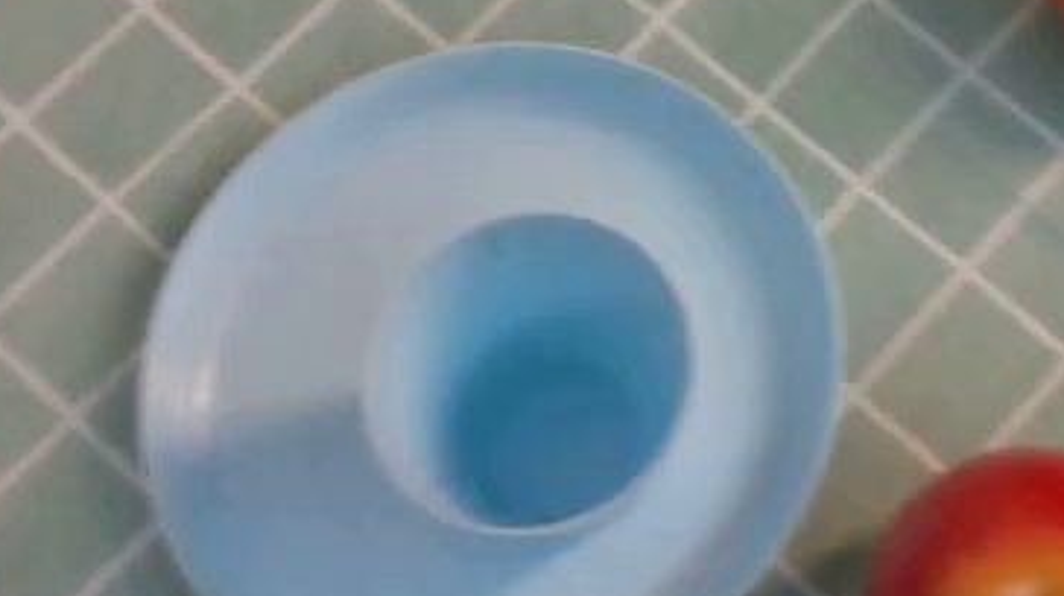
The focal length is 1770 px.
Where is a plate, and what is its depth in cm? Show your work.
Pixel: (261, 506)
Endpoints: (141, 435), (838, 328)
Apparent size = sqrt((838 - 141)^2 + (435 - 328)^2) = 705 px
Real size ≈ 19.2 cm
Depth = focal length * real size / apparent size = 1770 * 19.2 / 705 = 48.2 cm
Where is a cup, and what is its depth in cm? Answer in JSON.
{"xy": [530, 378], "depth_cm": 47.3}
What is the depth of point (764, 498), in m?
0.476
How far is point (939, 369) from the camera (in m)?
0.493
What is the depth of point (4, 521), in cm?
48.5
